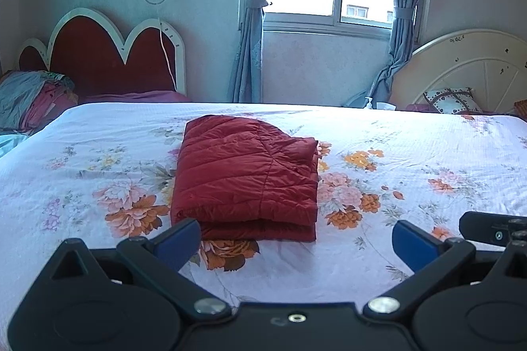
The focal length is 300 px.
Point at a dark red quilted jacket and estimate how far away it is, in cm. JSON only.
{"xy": [248, 180], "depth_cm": 44.5}
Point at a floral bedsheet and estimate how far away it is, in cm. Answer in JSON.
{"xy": [444, 160], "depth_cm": 75.9}
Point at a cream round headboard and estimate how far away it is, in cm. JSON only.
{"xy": [480, 73], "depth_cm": 179.4}
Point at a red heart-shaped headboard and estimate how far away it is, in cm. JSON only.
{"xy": [103, 57], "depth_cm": 155.9}
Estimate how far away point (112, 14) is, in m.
1.477
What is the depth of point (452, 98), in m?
1.772
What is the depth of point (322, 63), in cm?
178.1
